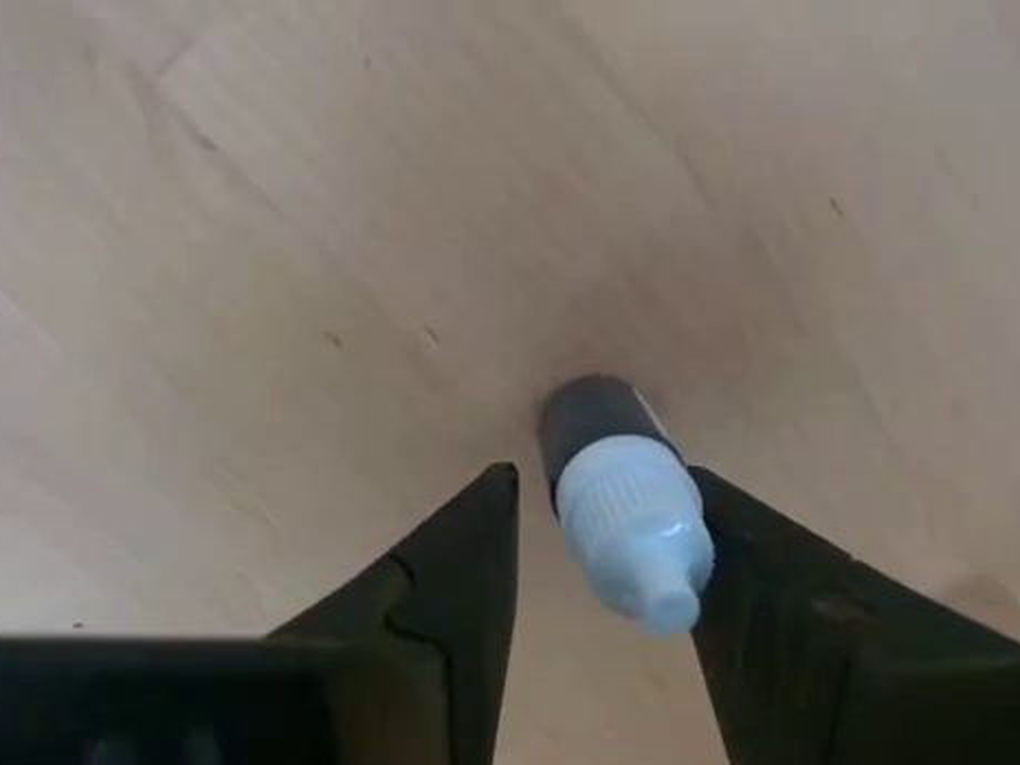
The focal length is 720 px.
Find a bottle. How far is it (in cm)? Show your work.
Position in the image: (625, 493)
Edges: (567, 537), (689, 476)
Size in pixels = sqrt((689 - 567)^2 + (537 - 476)^2) = 136 px
Actual size: about 1.6 cm
Distance from the camera = focal length * actual size / size in pixels = 720 * 1.6 / 136 = 8.5 cm
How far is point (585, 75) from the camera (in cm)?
9.7
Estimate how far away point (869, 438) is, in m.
0.117
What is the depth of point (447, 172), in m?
0.099
